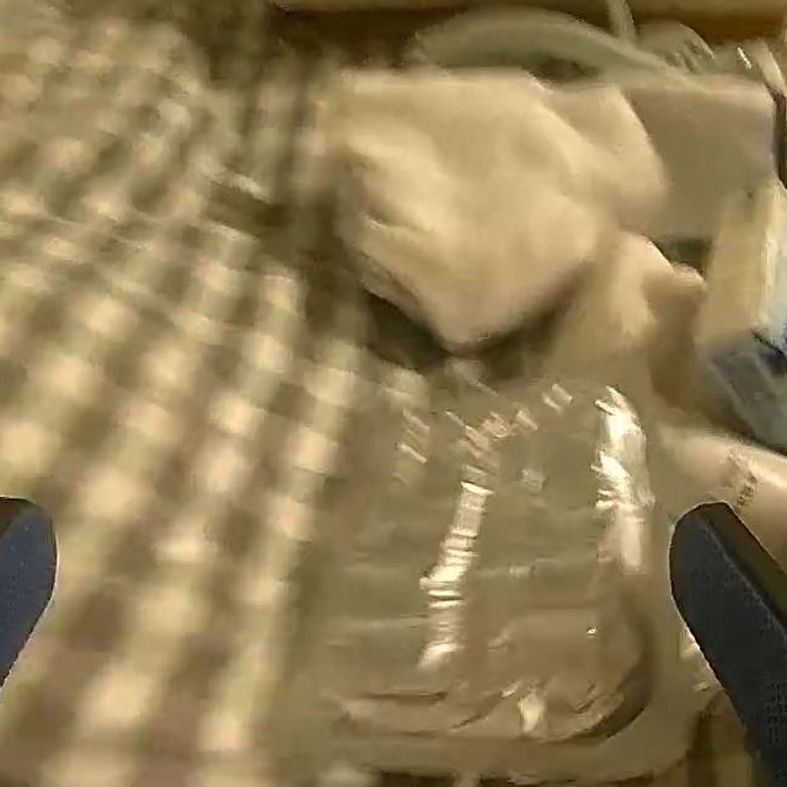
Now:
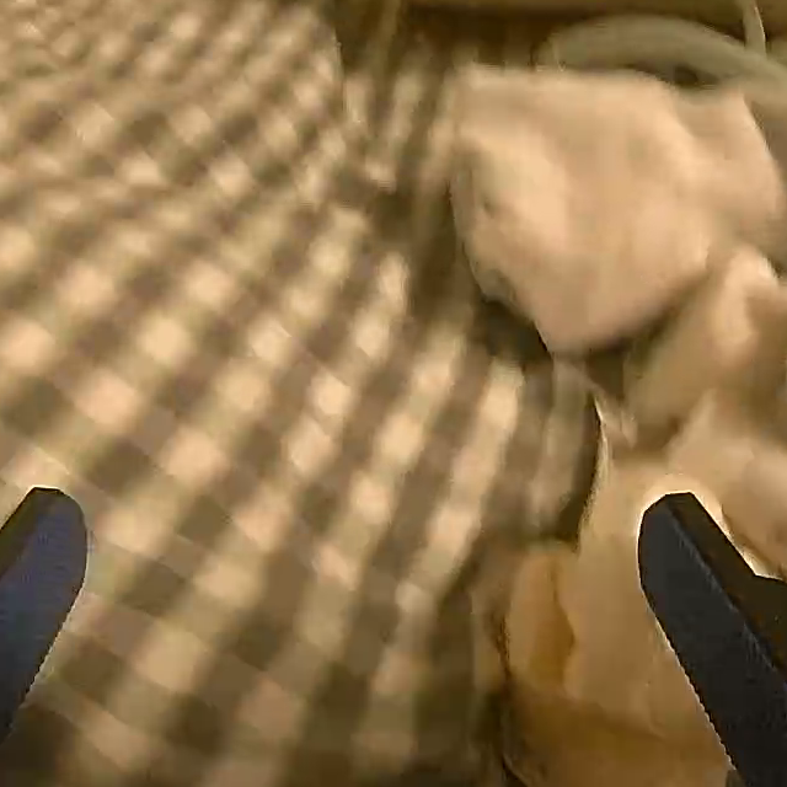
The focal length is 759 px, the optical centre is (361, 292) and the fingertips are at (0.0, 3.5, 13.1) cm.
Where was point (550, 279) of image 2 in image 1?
[445, 280]
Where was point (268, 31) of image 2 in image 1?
[131, 50]
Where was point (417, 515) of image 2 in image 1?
[336, 526]
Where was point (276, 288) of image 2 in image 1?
[168, 311]
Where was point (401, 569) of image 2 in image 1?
[329, 581]
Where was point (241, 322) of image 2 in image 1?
[139, 349]
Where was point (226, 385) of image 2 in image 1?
[131, 415]
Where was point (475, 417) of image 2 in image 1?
[378, 423]
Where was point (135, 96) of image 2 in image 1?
[5, 127]
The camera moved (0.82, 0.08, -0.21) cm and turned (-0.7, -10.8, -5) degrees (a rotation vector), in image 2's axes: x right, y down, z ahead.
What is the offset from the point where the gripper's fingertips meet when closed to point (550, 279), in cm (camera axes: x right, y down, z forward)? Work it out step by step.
In image 1: (445, 280)
Lens distortion: too large to triangulate
Depth ≈ 17.6 cm
Right of the camera = (x - centre x) × depth / focal length = (550 - 361) × 17.6 / 759 = 4.4 cm
Down from the camera = (y - centre y) × depth / focal length = (279 - 292) × 17.6 / 759 = -0.3 cm
From the fingertips = (right, down, depth) - fingertips = (4.4, -0.3, 17.6) - (0.0, 3.5, 13.1) = (4.4, -3.8, 4.5) cm
Would closing now pinch that exact spot? no
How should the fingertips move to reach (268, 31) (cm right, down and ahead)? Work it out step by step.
In image 1: (131, 50)
Lens distortion: too large to triangulate
Depth ≈ 25.1 cm
Right of the camera ≈ -3.2 cm
Down from the camera ≈ -9.1 cm
From the fingertips = (right, down, depth) - fingertips = (-3.2, -9.1, 25.1) - (0.0, 3.5, 13.1) = (-3.2, -12.6, 12.0) cm
Would closing now pinch that exact spot? no
